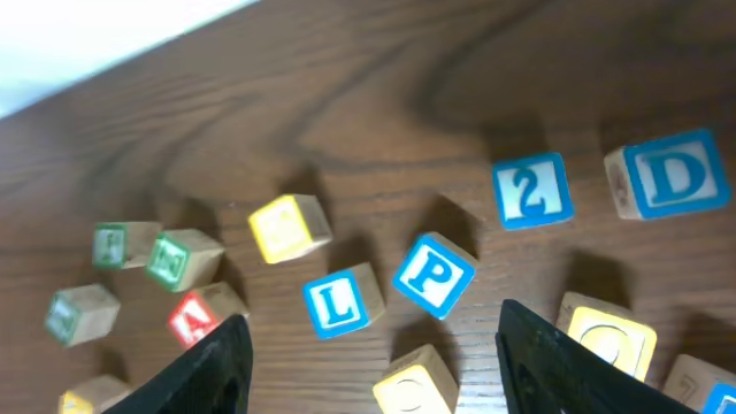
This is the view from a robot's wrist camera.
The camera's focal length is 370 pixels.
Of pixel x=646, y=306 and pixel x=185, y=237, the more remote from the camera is pixel x=185, y=237.
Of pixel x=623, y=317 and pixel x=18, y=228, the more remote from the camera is pixel x=18, y=228.
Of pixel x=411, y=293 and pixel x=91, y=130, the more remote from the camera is pixel x=91, y=130.
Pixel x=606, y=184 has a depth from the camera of 0.18 m.
